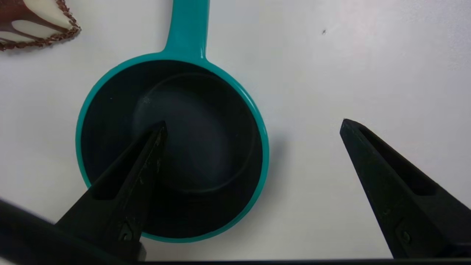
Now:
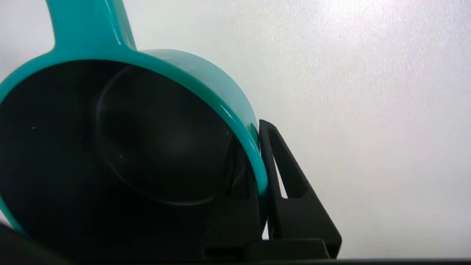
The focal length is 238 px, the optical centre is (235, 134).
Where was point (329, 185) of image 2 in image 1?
[326, 221]
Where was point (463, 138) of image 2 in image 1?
[444, 175]
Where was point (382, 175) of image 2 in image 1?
hidden
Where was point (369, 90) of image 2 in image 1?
hidden
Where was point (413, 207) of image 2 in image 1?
hidden
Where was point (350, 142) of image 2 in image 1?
[341, 181]
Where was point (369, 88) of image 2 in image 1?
hidden
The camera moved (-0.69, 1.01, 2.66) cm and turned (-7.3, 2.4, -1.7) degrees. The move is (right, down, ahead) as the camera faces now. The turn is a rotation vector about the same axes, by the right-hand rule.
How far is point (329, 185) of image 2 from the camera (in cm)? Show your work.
In image 1: (326, 221)
Lens distortion: small
With the camera's turn undone = (326, 221) rotated by (7.3, -2.4, 1.7) degrees = (310, 189)
Parallax in x = 310 - 329 = -19 px
Pixels from centre = 310 - 235 = 75 px
Depth = (focal length * move right - pixels from centre * move ahead) / parallax = (238 * (-0.69) - 75 * 2.66) / (-19) = (-164.22 - 199.5) / (-19) = -363.72 / (-19) = 19.1 cm
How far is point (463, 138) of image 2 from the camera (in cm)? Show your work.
In image 1: (444, 175)
Lens distortion: small
With the camera's turn undone = (444, 175) rotated by (7.3, -2.4, 1.7) degrees = (423, 149)
Parallax in x = 423 - 463 = -40 px
Pixels from centre = 423 - 235 = 188 px
Depth = (focal length * move right - pixels from centre * move ahead) / parallax = (238 * (-0.69) - 188 * 2.66) / (-40) = (-164.22 - 500.08) / (-40) = -664.3 / (-40) = 16.6 cm
